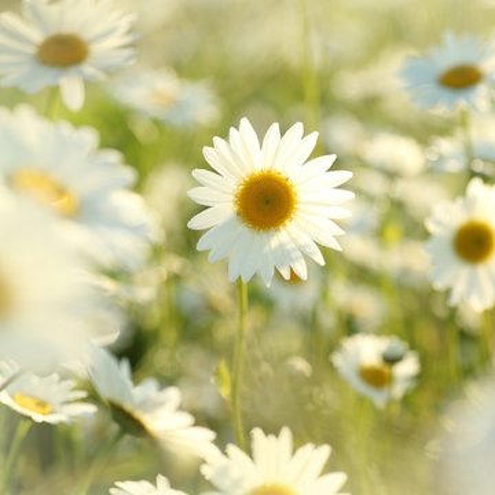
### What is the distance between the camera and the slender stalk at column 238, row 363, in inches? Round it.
17 inches

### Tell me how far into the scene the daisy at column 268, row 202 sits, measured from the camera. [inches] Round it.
18 inches

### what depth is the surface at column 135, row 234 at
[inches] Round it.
19 inches

